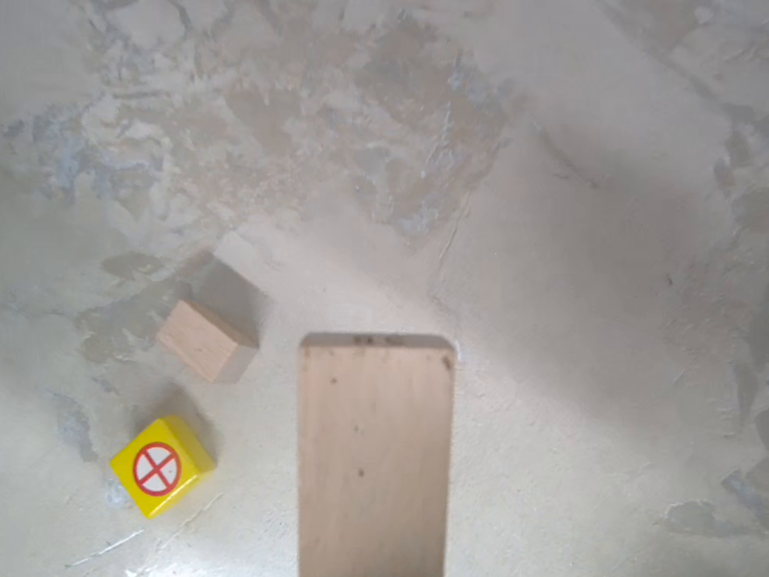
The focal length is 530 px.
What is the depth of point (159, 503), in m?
0.218
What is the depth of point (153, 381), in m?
0.241
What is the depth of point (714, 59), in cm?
22.7
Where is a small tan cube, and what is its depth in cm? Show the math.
Location: (212, 349)
Endpoints: (188, 367), (222, 319)
Apparent size = √((222 - 188)² + (367 - 319)²) = 59 px
Real size ≈ 2.2 cm
Distance from the camera = focal length × real size / apparent size = 530 × 2.2 / 59 = 19.8 cm
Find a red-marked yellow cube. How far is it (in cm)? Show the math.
Location: (160, 466)
Endpoints: (139, 435), (184, 494)
Apparent size = √((184 - 139)² + (494 - 435)²) = 74 px
Real size ≈ 3.0 cm
Distance from the camera = focal length × real size / apparent size = 530 × 3.0 / 74 = 21.5 cm
